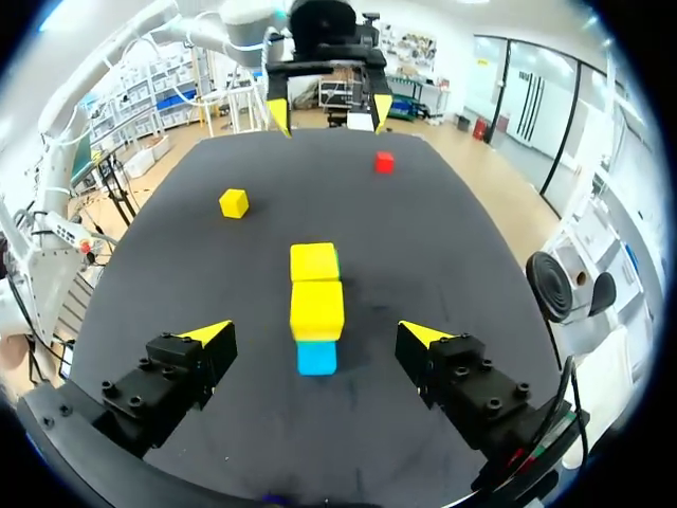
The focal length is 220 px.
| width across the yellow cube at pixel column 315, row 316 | 31mm |
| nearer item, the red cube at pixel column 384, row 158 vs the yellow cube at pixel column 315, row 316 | the yellow cube |
